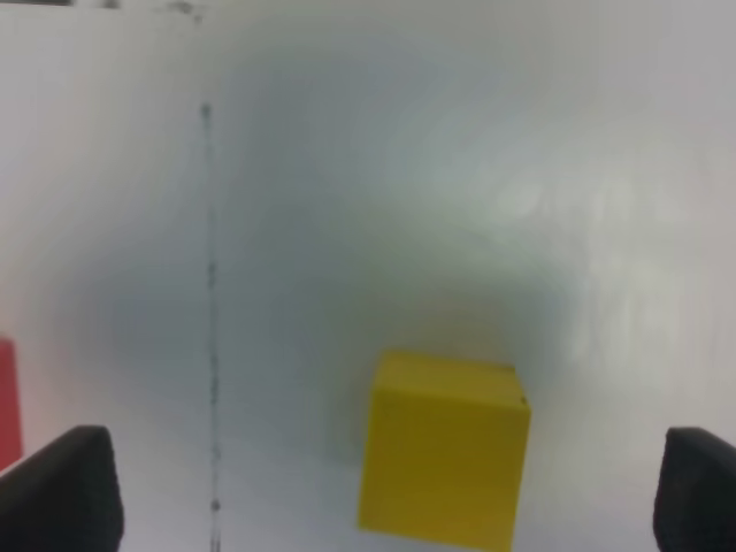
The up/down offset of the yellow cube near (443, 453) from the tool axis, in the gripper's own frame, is 4.1 cm down.
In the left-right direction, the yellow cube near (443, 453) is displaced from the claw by 1.6 cm right.
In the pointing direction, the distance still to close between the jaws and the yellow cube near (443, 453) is 5.3 cm.
